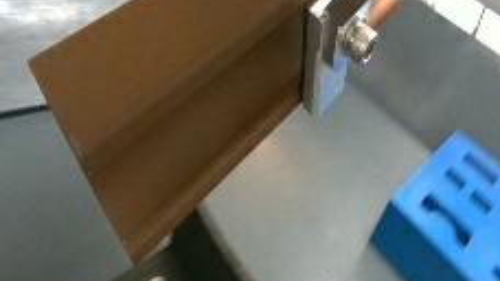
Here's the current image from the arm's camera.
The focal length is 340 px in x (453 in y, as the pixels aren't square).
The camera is 233mm above the table.
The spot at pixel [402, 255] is 18mm above the table.
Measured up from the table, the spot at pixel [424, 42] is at 103mm.
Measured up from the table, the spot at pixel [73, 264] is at 0mm.
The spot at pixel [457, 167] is 50mm above the table.
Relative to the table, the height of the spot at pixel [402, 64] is 65mm.
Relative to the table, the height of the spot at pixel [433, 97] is 57mm.
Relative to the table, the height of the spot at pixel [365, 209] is 0mm.
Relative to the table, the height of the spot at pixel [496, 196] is 50mm.
